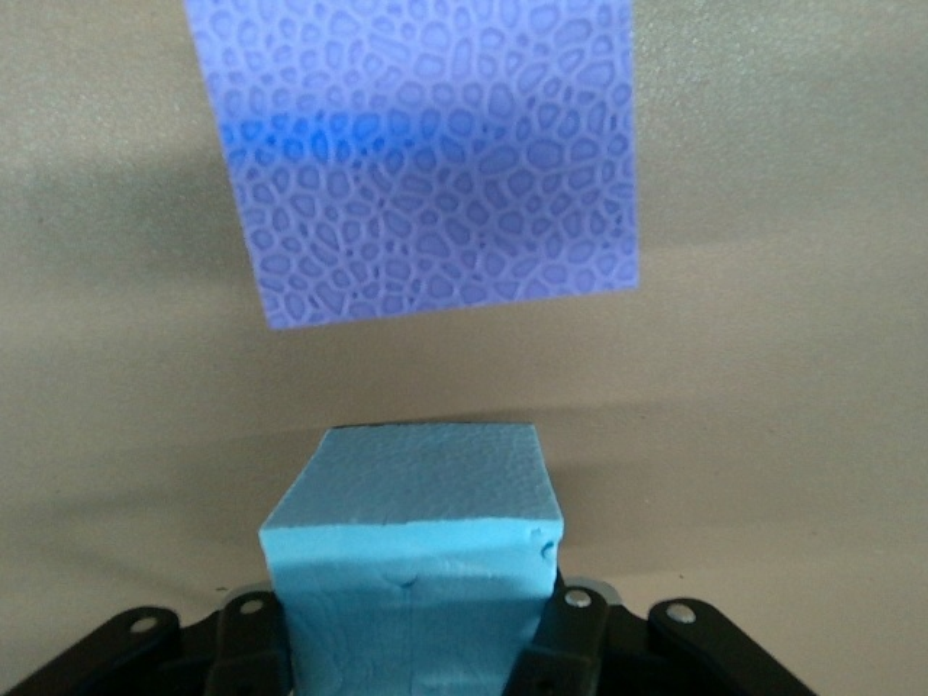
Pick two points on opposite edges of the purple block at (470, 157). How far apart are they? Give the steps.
Real size ≈ 9.3 cm
Endpoints: (226, 164), (634, 153)
Size in pixels = √((634 - 226)² + (164 - 153)²) = 408 px
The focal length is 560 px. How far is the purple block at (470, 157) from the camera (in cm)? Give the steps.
Distance = focal length · real size / size in pixels = 560 · 9.3 / 408 = 12.8 cm
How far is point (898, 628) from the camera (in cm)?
18.7
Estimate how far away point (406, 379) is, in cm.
15.7
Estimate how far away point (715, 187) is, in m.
0.137
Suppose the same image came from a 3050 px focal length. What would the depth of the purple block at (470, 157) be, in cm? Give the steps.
Distance = focal length · real size / size in pixels = 3050 · 9.3 / 408 = 69.5 cm
